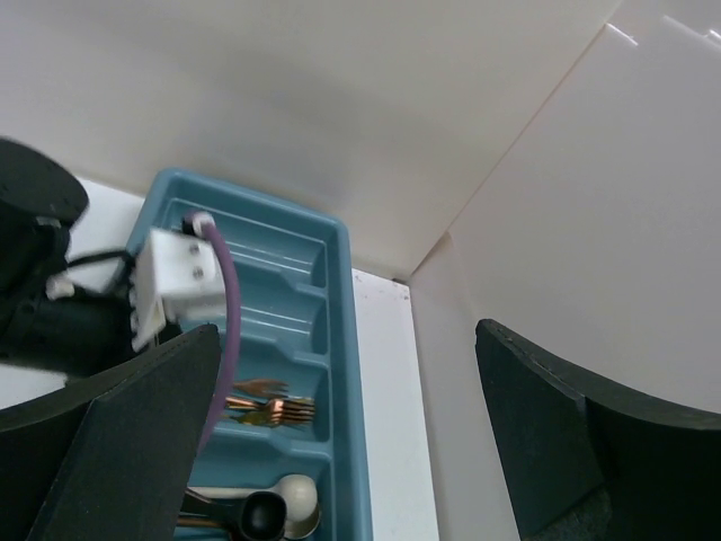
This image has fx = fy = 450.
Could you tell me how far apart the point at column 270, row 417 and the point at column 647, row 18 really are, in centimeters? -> Approximately 63.0 cm.
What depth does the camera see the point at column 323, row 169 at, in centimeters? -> Somewhere near 68.6 cm.
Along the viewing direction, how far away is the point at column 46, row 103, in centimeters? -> Roughly 59.9 cm from the viewpoint.
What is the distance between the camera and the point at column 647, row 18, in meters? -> Depth: 0.495 m.
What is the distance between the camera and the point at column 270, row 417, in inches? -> Roughly 21.0 in from the viewpoint.
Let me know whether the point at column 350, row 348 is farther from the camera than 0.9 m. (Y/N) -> N
